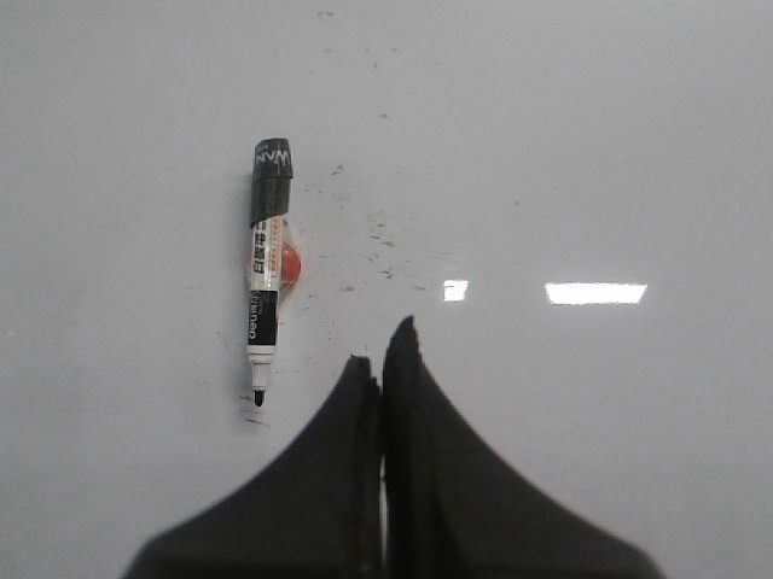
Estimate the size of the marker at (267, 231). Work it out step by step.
Real size ≈ 14.0 cm
Opposite edges: (256, 404), (274, 139)
Apparent size = sqrt((274 - 256)^2 + (404 - 139)^2) = 266 px
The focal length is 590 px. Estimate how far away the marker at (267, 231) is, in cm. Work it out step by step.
Depth = focal length * real size / apparent size = 590 * 14.0 / 266 = 31.1 cm
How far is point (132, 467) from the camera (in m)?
0.323
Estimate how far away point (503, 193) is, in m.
0.333
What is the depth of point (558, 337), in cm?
32.3
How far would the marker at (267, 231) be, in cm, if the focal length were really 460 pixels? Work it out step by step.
Depth = focal length * real size / apparent size = 460 * 14.0 / 266 = 24.2 cm
